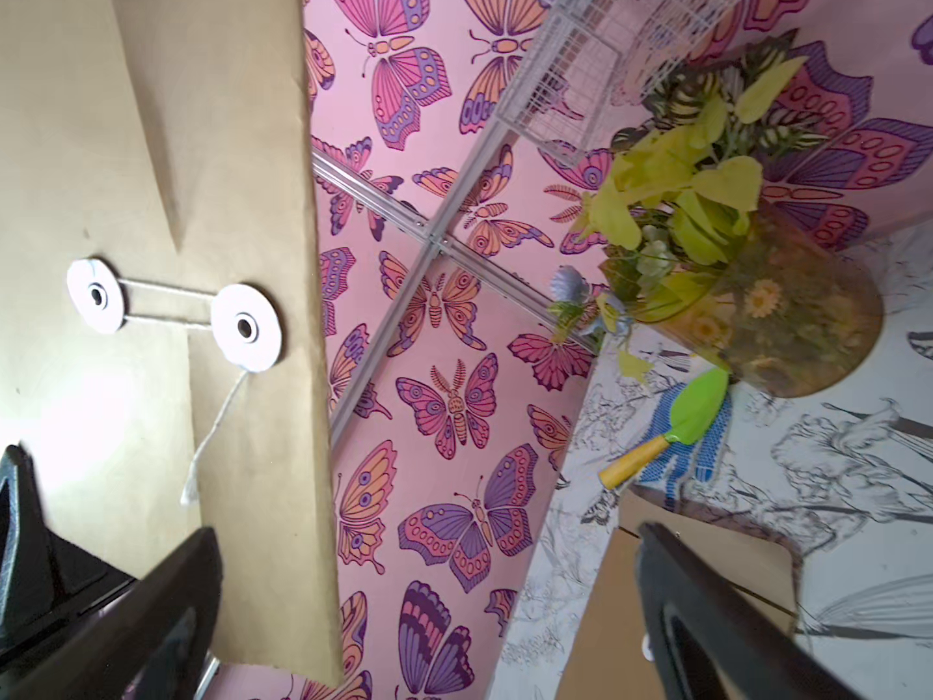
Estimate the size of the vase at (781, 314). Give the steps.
True size ~ 14.6 cm
Opposite edges: (722, 272), (855, 367)
Size in the image = sqrt((855 - 722)**2 + (367 - 272)**2) = 163 px
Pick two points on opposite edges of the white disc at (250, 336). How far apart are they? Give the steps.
True size ~ 2.3 cm
Opposite edges: (225, 286), (266, 369)
Size in the image = sqrt((266 - 225)**2 + (369 - 286)**2) = 93 px
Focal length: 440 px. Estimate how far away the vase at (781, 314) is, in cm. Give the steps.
Depth = focal length * true size / size in the image = 440 * 14.6 / 163 = 39.4 cm
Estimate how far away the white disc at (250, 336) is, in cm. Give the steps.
Depth = focal length * true size / size in the image = 440 * 2.3 / 93 = 10.9 cm
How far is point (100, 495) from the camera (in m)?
0.18
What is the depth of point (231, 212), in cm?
11.0
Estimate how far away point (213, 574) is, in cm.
9.6
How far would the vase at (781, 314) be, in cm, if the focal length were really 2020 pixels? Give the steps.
Depth = focal length * true size / size in the image = 2020 * 14.6 / 163 = 180.9 cm
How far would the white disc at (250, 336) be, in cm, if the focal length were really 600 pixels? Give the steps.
Depth = focal length * true size / size in the image = 600 * 2.3 / 93 = 14.8 cm
